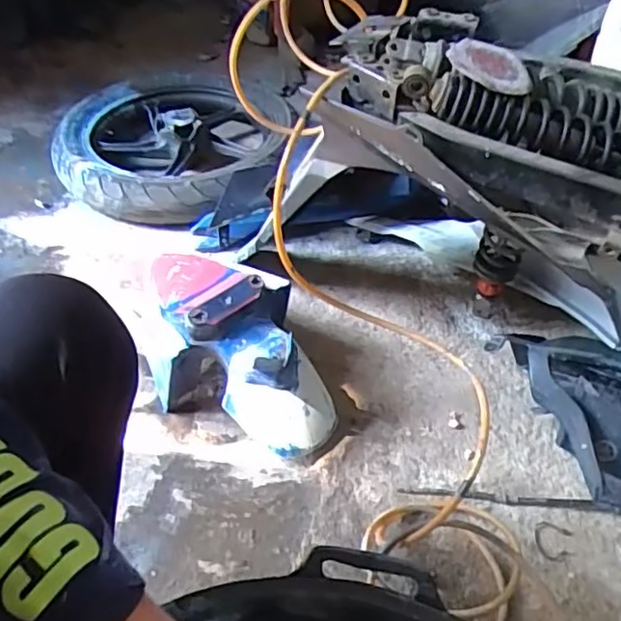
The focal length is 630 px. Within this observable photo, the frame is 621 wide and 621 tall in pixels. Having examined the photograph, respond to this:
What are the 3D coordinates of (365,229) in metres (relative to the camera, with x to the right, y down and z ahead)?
(0.096, -0.140, 1.083)

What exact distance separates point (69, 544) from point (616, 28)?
3.000 feet

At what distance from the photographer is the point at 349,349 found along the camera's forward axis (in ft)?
3.029

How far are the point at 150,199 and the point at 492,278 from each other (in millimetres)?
572

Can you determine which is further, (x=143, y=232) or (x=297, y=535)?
(x=143, y=232)

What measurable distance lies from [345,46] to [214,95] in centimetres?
69.6

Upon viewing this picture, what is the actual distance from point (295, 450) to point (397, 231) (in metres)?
0.455

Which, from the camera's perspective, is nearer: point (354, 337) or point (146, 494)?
point (146, 494)

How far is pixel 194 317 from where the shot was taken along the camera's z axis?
0.752 metres

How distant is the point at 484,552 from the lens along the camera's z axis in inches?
28.08

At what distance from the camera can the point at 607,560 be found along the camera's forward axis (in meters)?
0.705

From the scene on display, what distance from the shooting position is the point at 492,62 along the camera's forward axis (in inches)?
23.59

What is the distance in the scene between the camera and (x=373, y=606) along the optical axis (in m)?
0.500

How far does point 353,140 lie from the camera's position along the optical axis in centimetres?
67.3

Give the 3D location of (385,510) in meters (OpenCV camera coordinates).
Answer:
(0.087, 0.232, 0.729)

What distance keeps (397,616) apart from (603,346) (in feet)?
1.758

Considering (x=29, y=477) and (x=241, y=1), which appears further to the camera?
(x=241, y=1)

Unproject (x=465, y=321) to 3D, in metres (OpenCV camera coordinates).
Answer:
(0.239, 0.017, 0.969)

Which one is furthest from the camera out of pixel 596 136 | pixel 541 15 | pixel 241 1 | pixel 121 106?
pixel 241 1

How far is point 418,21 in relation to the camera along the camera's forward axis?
71.7 centimetres

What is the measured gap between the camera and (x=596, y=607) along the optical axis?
66.7 centimetres

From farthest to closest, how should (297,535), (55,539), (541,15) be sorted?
(541,15)
(297,535)
(55,539)

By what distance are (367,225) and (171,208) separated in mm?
336
